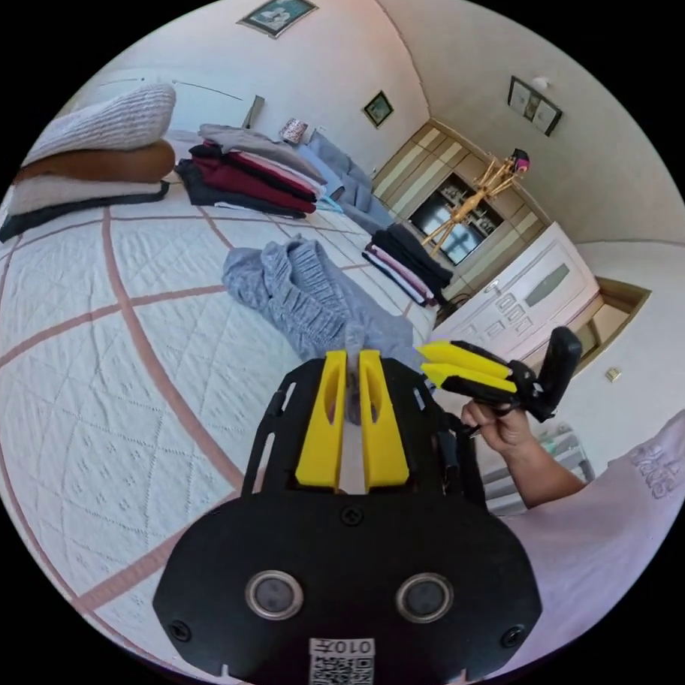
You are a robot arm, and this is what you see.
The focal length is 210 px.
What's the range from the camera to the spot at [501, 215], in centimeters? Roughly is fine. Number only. 295
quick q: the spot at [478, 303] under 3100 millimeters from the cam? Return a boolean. true
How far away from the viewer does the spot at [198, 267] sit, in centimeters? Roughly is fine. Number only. 25
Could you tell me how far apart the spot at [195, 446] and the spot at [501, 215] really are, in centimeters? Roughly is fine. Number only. 496
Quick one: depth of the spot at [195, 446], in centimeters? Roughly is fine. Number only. 13
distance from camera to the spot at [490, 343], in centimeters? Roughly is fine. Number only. 230
